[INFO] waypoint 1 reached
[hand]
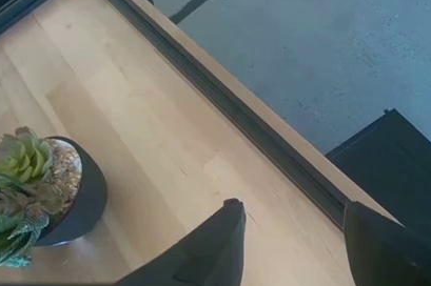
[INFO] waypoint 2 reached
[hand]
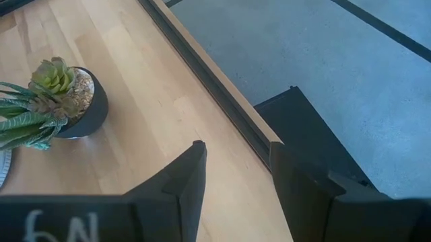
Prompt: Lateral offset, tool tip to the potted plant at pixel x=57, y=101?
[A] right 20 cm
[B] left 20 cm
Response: B

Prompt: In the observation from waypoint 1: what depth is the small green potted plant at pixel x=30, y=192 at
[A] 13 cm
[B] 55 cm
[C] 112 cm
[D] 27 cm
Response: D

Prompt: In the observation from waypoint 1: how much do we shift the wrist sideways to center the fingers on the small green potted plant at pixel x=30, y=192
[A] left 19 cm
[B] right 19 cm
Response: A

